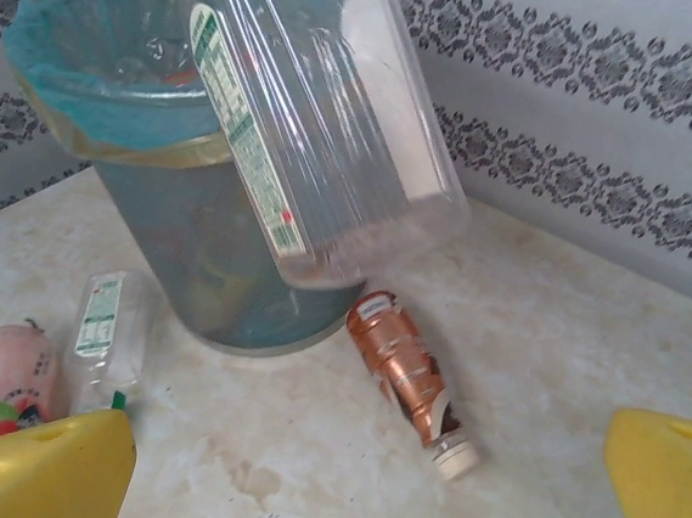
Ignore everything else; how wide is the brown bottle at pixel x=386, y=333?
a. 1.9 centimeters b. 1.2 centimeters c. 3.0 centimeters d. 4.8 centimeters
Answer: d. 4.8 centimeters
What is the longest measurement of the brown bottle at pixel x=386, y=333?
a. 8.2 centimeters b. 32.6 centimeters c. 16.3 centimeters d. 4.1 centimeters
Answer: c. 16.3 centimeters
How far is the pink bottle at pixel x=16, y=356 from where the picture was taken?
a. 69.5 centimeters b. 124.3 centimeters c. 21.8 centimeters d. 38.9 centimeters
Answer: d. 38.9 centimeters
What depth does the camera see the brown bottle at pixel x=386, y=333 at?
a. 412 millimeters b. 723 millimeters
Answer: a. 412 millimeters
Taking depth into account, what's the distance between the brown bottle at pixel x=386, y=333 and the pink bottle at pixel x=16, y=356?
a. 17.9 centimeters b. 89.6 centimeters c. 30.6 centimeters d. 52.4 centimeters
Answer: c. 30.6 centimeters
